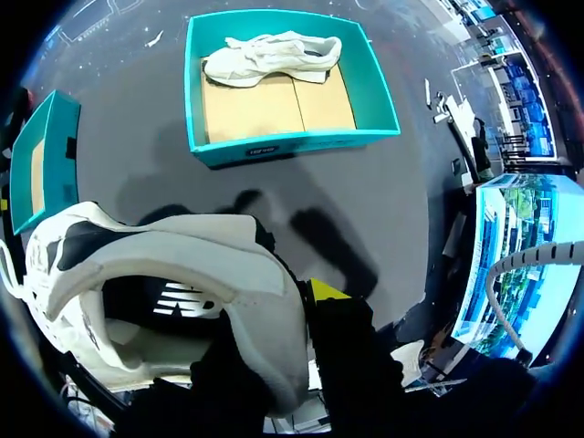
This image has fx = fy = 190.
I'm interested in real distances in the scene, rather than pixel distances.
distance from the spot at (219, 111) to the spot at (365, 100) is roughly 32.6 centimeters
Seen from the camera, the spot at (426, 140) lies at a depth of 159.0 centimeters.
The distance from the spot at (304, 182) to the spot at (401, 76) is 55.4 centimeters.
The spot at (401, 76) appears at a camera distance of 49.3 centimeters.
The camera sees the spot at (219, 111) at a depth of 34.6 centimeters.
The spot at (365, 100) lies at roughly 37.7 centimeters from the camera.
